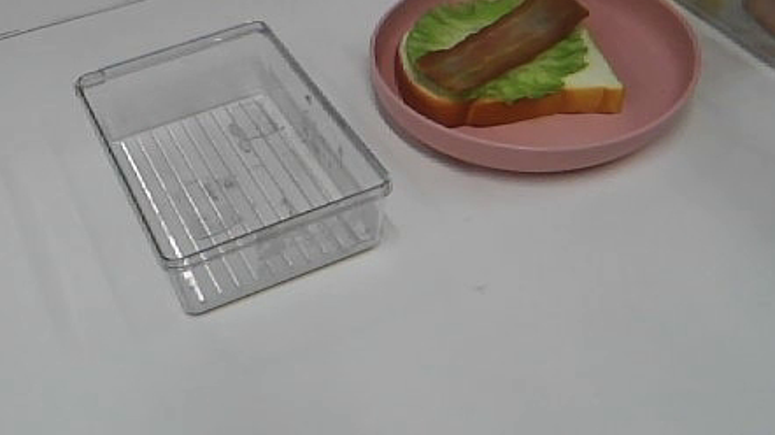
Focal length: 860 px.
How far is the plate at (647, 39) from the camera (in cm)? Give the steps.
True size ≈ 20.4 cm
Opposite edges: (372, 67), (698, 67)
Size in the image = 698 − 372 = 326 px
Depth = focal length × true size ÷ size in the image = 860 × 20.4 ÷ 326 = 53.8 cm
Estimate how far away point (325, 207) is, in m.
0.46
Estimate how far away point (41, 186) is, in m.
0.56
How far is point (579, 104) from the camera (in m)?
0.55
